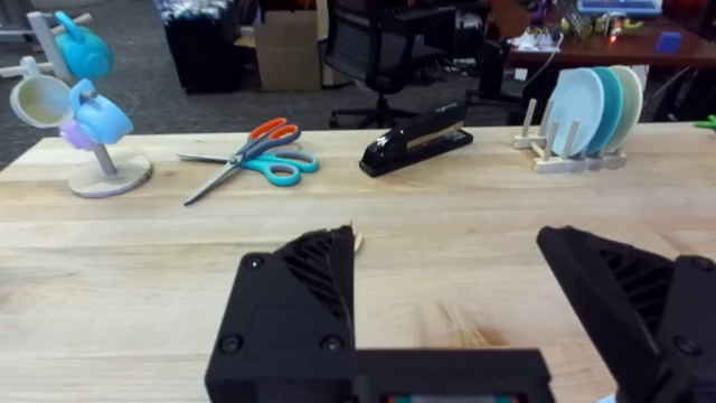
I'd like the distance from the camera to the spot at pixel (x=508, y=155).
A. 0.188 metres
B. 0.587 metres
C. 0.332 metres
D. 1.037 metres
B

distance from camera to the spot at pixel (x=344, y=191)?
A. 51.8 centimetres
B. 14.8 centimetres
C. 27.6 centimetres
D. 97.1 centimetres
A

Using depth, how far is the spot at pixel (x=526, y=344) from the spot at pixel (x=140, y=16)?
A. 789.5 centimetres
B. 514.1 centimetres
B

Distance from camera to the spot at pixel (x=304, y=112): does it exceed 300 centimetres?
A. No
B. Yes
A

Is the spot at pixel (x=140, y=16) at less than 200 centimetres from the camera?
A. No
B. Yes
A

